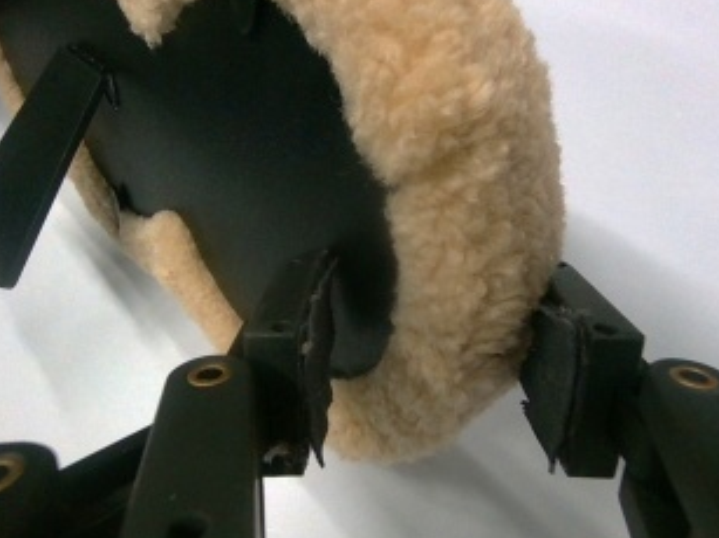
* **nearer item, pixel (523, 106) vs pixel (33, 132):** Pixel (523, 106).
* **pixel (275, 447) camera range:** 77 mm.
* **more distant: pixel (652, 431) or pixel (172, 164):** Pixel (172, 164).
* **depth at pixel (289, 342):** 73 mm.
* **camera range to pixel (453, 274):** 77 mm.
